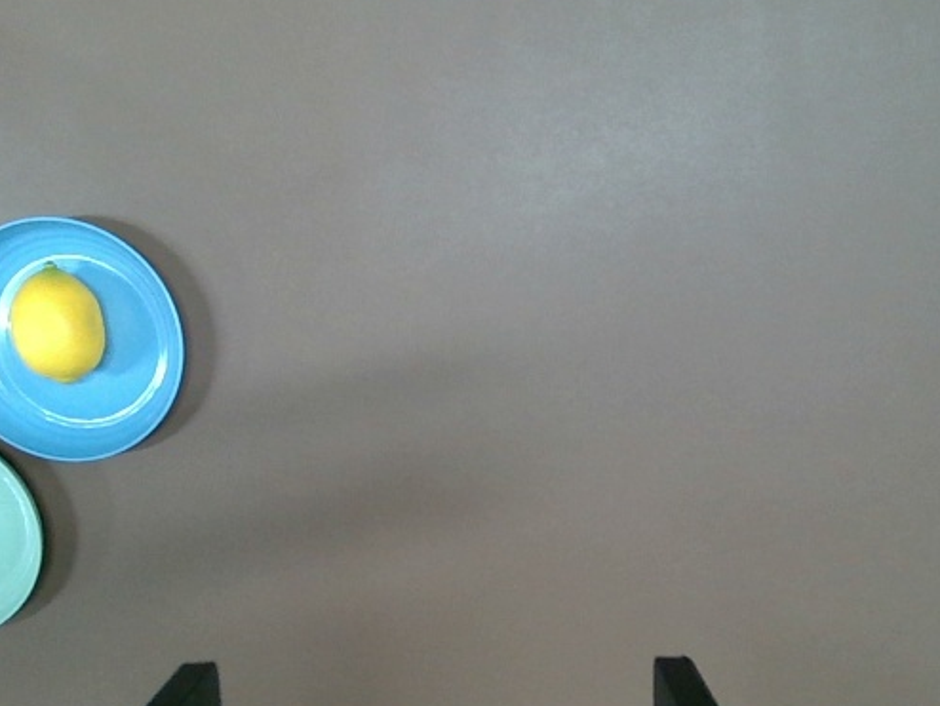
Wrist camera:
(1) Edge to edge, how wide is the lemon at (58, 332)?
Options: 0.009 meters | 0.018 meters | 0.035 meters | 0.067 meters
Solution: 0.067 meters
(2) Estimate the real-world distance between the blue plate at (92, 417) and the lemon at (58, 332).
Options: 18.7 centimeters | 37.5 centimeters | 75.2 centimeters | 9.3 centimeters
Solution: 9.3 centimeters
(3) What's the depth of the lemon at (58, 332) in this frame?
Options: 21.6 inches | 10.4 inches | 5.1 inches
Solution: 21.6 inches
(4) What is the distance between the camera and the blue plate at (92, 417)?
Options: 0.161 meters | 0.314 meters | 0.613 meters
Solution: 0.613 meters
